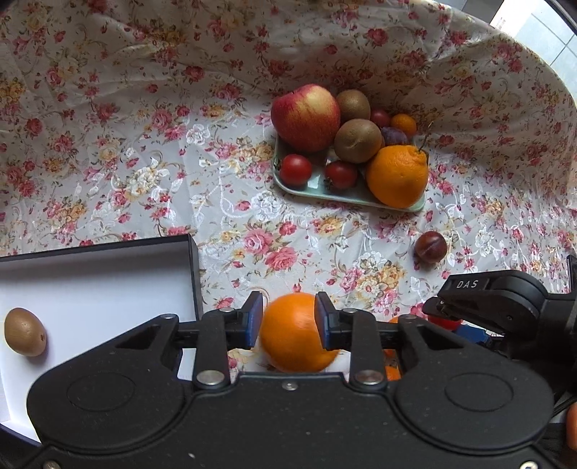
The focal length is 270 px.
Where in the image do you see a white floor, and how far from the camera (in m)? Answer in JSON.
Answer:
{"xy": [101, 285], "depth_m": 0.220}

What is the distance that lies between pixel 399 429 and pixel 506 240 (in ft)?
1.336

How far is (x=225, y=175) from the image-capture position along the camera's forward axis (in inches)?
11.28

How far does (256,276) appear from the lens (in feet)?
0.823

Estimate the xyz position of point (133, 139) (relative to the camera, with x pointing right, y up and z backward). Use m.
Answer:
(-0.202, 0.122, -0.288)

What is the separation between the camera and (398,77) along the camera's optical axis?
0.280 m

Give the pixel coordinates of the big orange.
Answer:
(293, 348)

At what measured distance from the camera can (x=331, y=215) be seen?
0.928 ft

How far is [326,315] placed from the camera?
0.365ft

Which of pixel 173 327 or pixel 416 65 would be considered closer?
pixel 173 327

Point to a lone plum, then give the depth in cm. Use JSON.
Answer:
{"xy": [430, 246], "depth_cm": 25.9}

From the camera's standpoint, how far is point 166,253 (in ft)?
0.772

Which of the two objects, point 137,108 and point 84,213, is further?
point 137,108

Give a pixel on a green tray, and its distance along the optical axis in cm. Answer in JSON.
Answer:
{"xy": [346, 196], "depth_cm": 29.1}

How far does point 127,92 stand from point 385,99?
1.110ft

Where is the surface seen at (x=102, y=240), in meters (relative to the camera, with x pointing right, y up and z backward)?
(-0.204, -0.005, -0.240)

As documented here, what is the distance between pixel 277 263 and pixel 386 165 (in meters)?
0.146

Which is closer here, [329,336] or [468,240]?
[329,336]

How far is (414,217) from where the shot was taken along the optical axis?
0.298 metres

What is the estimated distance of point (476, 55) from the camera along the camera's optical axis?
0.230 m

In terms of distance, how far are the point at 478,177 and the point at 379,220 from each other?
0.220 metres

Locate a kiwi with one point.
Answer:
(24,332)
